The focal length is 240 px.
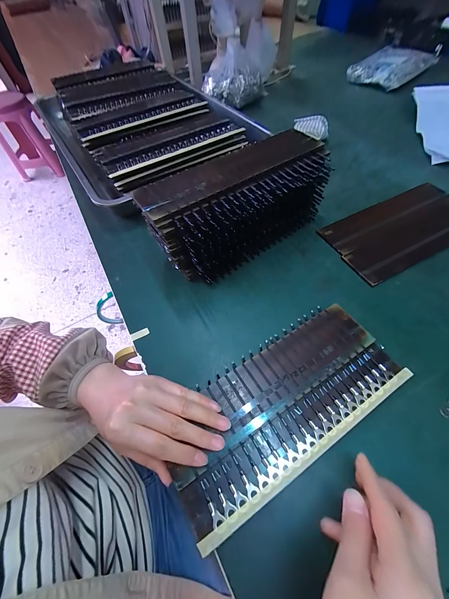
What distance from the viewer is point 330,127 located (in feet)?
1.870

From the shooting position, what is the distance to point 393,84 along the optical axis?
2.197ft

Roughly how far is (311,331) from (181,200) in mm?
222

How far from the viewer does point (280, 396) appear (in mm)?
257

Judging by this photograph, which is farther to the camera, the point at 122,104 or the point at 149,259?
the point at 122,104

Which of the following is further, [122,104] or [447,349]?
[122,104]

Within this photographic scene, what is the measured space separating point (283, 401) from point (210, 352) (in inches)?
4.00

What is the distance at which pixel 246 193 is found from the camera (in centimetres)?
29.0

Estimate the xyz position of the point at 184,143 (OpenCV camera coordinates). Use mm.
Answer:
(-74, -285, 434)

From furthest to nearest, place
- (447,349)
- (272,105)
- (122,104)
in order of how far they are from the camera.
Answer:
(272,105) > (122,104) > (447,349)

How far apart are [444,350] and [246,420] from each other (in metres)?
0.253

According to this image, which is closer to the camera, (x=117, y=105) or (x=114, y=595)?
(x=114, y=595)

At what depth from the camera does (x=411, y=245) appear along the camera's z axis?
0.376 metres

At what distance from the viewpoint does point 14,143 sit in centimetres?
156.2

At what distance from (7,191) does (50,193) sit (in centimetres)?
31.0

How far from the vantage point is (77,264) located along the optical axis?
1.357m

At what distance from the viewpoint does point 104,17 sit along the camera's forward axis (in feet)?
2.904

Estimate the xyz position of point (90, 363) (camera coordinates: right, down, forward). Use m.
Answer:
(-0.161, 0.076, 0.286)

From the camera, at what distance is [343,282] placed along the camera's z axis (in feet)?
1.127

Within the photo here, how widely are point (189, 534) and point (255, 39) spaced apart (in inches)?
47.27

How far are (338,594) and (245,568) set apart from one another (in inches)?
3.63

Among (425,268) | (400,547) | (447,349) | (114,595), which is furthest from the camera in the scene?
(425,268)

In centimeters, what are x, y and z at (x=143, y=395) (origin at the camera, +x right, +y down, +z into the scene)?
(-7.9, 9.3, 23.1)
